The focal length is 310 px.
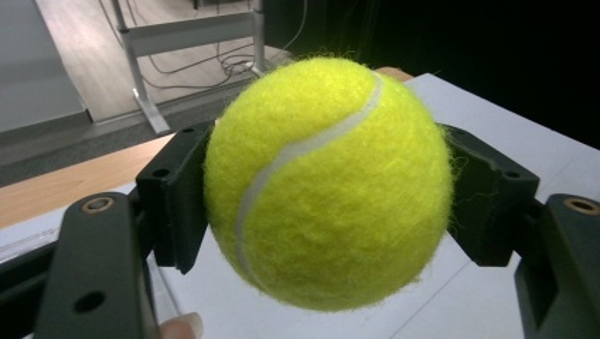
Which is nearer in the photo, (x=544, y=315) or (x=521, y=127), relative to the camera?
(x=544, y=315)

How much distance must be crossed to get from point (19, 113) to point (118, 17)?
0.646 meters

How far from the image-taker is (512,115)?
0.547 meters

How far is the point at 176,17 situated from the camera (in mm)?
2784

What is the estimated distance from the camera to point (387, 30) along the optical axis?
151.0cm

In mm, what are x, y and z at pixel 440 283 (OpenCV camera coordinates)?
(134, 108, 291)

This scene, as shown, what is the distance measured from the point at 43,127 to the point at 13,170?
27.0cm

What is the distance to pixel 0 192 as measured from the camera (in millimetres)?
372

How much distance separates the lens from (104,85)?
1899 mm

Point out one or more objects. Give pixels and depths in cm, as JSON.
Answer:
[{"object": "held ball", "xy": [329, 184], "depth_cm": 6.5}]

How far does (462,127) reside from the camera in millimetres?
507

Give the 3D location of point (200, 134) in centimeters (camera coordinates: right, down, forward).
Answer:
(-3.1, -1.1, 9.7)

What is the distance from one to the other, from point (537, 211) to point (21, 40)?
1.857 m

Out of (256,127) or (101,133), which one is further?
(101,133)

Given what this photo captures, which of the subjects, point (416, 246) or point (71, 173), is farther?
point (71, 173)

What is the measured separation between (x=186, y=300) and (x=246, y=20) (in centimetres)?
195.5

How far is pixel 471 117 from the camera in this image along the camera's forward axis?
0.532 metres

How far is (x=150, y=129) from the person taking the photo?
1.597m
